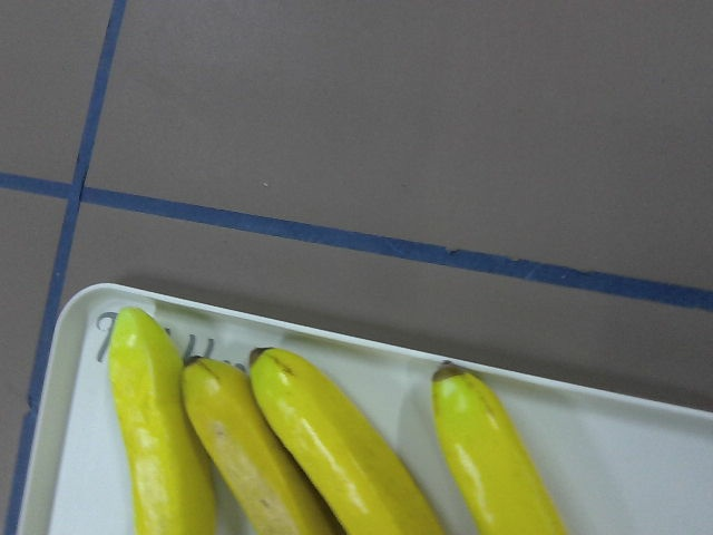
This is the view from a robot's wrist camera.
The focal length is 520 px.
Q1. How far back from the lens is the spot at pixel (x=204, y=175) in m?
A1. It's about 0.308 m away.

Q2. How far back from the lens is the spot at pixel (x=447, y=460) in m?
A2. It's about 0.237 m away.

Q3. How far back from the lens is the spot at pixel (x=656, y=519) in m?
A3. It's about 0.234 m away.

